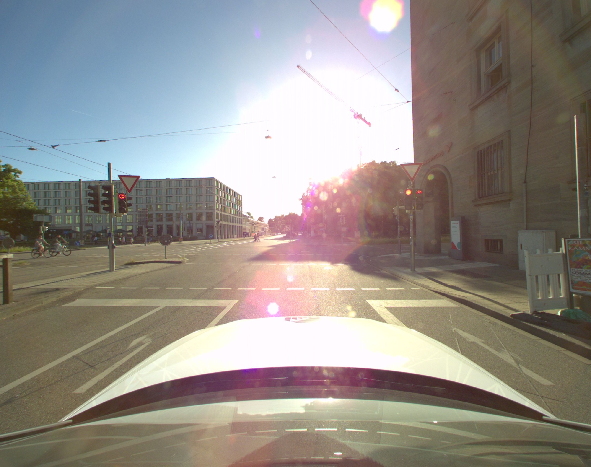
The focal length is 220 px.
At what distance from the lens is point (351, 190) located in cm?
4466

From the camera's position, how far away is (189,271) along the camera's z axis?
922cm

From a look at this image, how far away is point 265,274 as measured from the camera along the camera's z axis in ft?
27.5

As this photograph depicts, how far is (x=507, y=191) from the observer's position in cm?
794

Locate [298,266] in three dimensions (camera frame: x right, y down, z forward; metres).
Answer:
(-0.07, 1.60, 10.45)

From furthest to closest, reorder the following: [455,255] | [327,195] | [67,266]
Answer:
1. [327,195]
2. [67,266]
3. [455,255]

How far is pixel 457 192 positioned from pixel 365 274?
6432mm

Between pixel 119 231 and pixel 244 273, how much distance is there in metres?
93.3

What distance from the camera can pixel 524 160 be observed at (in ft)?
24.0

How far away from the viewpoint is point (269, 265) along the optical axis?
35.2 ft

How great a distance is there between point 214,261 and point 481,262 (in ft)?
41.7

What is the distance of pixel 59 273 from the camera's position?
9565mm

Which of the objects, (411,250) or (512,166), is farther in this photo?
(411,250)

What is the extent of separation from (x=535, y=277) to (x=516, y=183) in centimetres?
588

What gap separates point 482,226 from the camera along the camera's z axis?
358 inches

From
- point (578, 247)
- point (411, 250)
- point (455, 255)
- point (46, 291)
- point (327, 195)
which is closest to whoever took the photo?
point (578, 247)

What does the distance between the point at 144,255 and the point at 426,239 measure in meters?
20.1

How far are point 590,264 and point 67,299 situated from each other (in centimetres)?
1038

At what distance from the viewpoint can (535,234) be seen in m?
6.75

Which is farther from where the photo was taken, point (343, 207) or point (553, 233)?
point (343, 207)

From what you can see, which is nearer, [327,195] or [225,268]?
[225,268]

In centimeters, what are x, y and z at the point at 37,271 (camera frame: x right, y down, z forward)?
(-1211, 178, 1022)

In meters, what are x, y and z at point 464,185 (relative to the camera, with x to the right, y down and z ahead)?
(7.51, -2.10, 10.10)
